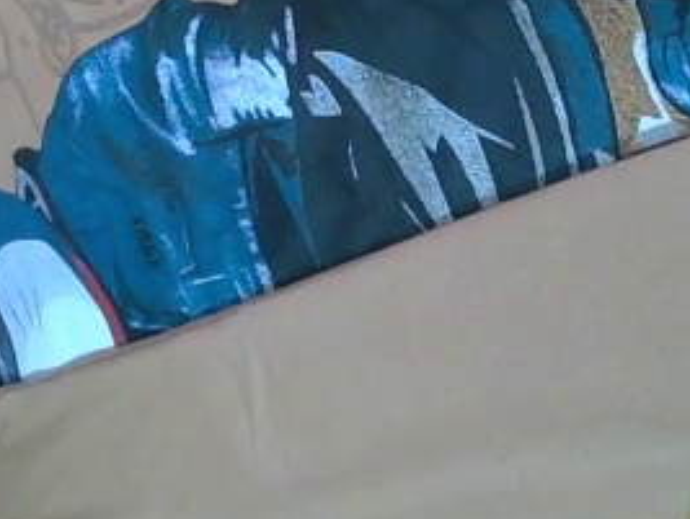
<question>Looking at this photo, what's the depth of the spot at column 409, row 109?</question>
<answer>23.2 cm</answer>
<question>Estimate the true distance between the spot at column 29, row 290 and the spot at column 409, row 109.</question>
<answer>17.3 cm</answer>
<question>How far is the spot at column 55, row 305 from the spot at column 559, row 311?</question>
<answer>18.2 cm</answer>
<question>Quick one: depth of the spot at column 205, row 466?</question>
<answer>32.0 cm</answer>
